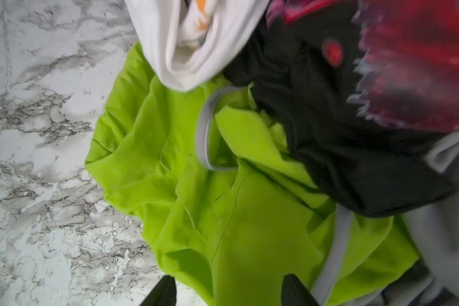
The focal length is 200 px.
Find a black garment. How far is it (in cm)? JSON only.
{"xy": [362, 160], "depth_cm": 9.6}
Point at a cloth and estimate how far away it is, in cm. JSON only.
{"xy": [238, 227], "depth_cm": 12.6}
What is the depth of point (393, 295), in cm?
14.6
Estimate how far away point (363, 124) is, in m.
0.10
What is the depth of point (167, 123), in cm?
16.8
